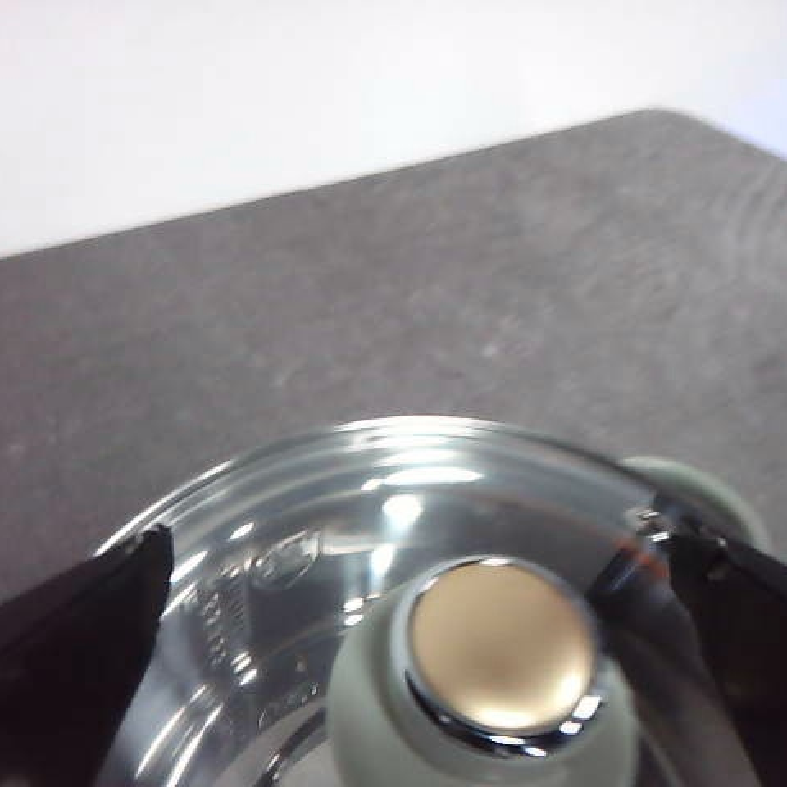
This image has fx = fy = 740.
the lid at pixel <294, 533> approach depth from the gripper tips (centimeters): 11.9
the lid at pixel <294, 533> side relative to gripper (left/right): left
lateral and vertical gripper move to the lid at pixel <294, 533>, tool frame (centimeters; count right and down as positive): -4.7, 6.9
